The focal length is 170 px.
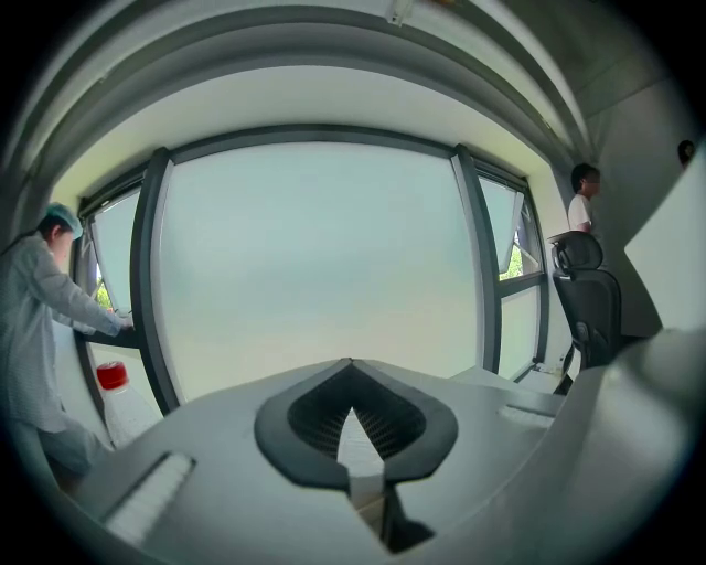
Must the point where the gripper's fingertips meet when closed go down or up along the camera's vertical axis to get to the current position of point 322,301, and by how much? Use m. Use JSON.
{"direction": "down", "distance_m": 0.036}

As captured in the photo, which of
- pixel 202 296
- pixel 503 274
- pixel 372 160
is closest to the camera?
pixel 202 296

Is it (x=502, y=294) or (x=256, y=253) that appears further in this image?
(x=502, y=294)

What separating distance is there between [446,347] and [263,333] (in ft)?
2.869

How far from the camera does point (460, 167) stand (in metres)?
0.786

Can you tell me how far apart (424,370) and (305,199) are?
983mm

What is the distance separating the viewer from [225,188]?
1.914ft

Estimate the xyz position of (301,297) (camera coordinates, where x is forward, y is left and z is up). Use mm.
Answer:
(638, 202, -71)

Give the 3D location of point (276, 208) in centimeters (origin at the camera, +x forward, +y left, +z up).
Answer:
(63.2, 32.1, 30.1)

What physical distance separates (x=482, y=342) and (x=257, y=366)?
115.4cm

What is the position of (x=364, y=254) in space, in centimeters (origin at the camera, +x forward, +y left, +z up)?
(70.1, -5.0, 10.7)

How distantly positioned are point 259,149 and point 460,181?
1114 mm

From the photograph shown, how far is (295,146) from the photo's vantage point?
65.8 centimetres

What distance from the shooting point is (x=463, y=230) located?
83.1cm

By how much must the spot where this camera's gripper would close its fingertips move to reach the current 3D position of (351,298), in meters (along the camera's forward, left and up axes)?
(0.570, 0.014, -0.025)

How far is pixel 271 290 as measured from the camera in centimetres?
61.5

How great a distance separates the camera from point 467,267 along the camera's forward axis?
0.820 m

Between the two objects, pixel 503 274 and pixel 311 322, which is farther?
pixel 503 274

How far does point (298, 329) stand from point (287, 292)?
0.152 m

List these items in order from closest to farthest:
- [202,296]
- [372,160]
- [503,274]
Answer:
[202,296], [372,160], [503,274]

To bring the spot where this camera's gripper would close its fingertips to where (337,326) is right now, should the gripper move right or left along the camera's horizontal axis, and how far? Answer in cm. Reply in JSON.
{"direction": "left", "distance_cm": 7.2}

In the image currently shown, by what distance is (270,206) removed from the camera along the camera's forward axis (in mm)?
627

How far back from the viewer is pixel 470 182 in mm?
756

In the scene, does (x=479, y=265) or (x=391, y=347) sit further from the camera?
(x=479, y=265)

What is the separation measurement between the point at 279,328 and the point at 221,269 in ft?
1.118

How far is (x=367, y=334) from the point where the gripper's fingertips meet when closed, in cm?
60.8

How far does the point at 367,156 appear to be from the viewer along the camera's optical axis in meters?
0.733
